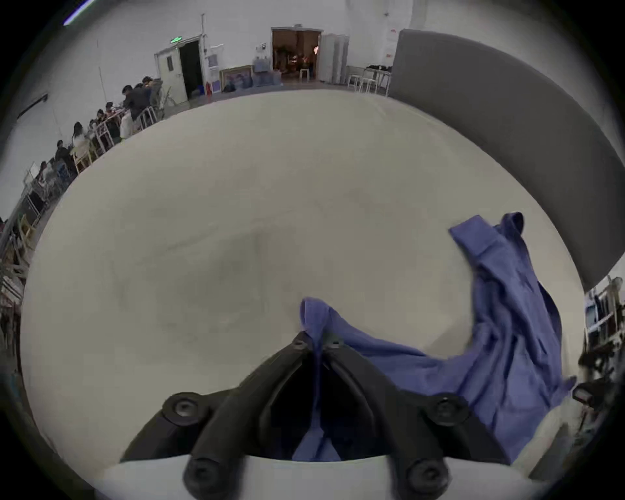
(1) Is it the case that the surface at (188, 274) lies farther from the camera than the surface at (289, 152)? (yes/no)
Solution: no
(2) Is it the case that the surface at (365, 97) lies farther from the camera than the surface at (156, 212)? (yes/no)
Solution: yes
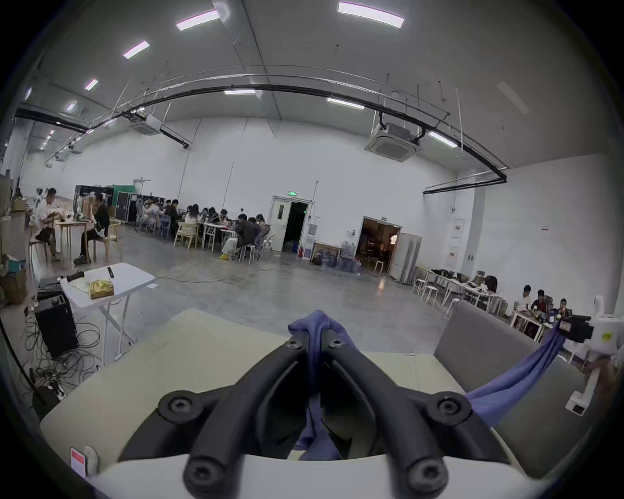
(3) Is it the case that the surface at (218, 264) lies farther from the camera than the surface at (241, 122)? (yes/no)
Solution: no
